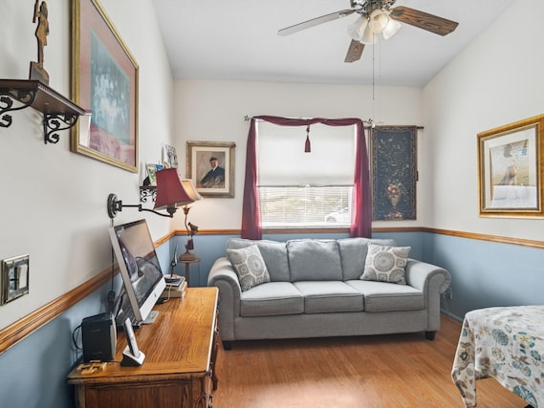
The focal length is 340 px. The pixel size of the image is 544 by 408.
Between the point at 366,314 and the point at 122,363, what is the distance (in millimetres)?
2390

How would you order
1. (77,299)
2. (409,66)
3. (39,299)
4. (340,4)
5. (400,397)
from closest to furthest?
(39,299) < (77,299) < (400,397) < (340,4) < (409,66)

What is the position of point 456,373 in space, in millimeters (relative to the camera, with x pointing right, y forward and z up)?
(1114, 2075, -1021)

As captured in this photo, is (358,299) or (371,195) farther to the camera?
(371,195)

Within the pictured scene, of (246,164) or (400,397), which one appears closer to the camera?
(400,397)

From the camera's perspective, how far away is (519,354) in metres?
1.75

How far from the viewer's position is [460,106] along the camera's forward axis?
363 cm

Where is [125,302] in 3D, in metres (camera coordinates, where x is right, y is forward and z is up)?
(-0.72, 1.67, -0.48)

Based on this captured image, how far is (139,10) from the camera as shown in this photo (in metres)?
2.32

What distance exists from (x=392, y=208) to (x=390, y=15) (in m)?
2.48

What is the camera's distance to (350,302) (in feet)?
10.1

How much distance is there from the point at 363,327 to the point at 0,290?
2841mm

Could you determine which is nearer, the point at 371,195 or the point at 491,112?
the point at 491,112

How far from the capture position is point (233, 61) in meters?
3.63

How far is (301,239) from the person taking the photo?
4001 millimetres

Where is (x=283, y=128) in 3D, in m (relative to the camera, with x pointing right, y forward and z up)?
(0.14, 4.04, 0.89)

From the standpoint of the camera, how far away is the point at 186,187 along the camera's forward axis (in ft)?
8.04

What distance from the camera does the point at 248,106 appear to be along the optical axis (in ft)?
13.2

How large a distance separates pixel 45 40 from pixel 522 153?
3.30m

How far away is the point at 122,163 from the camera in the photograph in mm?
1829

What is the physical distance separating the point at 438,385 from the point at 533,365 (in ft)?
2.86

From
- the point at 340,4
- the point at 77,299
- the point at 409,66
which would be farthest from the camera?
the point at 409,66

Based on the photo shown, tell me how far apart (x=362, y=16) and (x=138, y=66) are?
1.46 m
